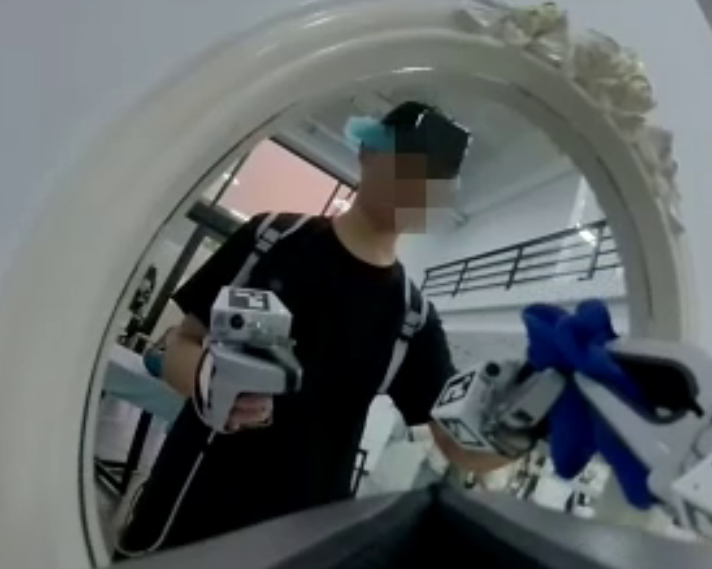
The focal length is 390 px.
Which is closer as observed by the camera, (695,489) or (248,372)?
(695,489)

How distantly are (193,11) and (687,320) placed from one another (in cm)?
47.9

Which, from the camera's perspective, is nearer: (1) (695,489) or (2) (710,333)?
(1) (695,489)

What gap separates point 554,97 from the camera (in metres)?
0.296

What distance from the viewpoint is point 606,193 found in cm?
34.4

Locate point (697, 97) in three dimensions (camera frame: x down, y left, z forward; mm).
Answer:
(-305, -521, 440)

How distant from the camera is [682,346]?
23.0cm

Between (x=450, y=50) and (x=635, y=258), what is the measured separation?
277 mm

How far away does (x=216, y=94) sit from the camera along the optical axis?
0.196 meters

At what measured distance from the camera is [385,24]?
23.0cm

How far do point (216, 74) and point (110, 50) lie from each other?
2.48 inches

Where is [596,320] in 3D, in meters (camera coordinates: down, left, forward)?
(0.028, -0.183, 0.264)

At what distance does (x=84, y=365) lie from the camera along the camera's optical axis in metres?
0.189

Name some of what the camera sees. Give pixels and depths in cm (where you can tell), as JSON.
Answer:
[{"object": "cloth", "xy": [596, 372], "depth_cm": 25.7}, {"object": "mirror", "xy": [53, 307]}]

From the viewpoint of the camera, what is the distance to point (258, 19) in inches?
8.19

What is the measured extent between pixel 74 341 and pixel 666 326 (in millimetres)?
472

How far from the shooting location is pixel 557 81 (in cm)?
28.2

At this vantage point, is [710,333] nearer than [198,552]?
No
